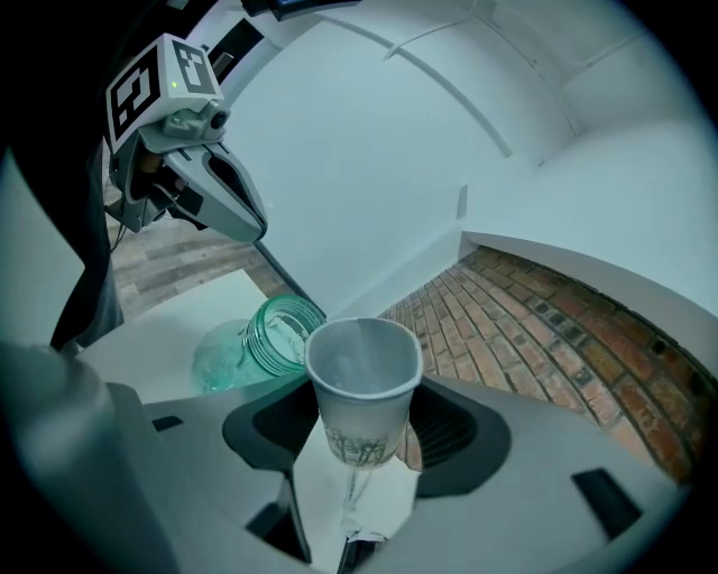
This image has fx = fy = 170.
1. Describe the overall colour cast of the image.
cool, bluish-green tint
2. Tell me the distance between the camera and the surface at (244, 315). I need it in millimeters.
315 mm
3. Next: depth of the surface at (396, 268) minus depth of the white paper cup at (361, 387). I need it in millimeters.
1043 mm
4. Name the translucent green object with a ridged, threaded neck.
a glass jar
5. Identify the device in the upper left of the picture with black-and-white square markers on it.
a robotic gripper
